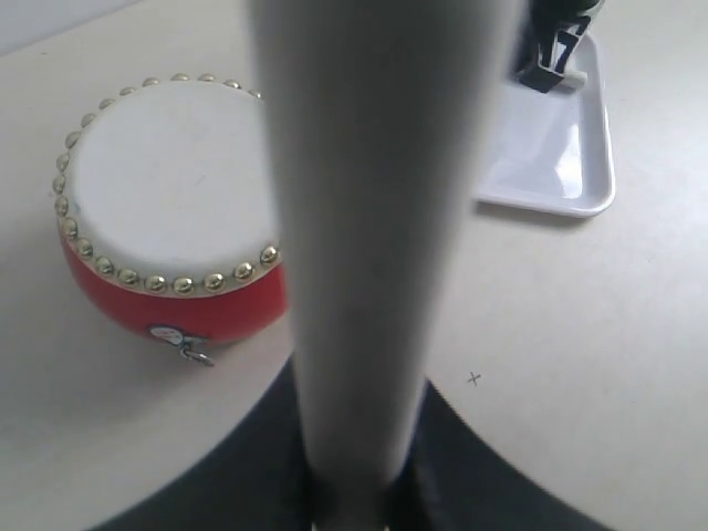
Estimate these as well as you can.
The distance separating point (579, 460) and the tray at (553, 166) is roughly 0.21 meters.
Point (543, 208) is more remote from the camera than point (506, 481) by 0.33 meters.
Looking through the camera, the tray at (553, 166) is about 0.43 meters away.
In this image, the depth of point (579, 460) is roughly 0.33 meters.
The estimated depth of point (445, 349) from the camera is 0.35 meters.
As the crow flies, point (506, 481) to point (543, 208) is 0.36 meters.
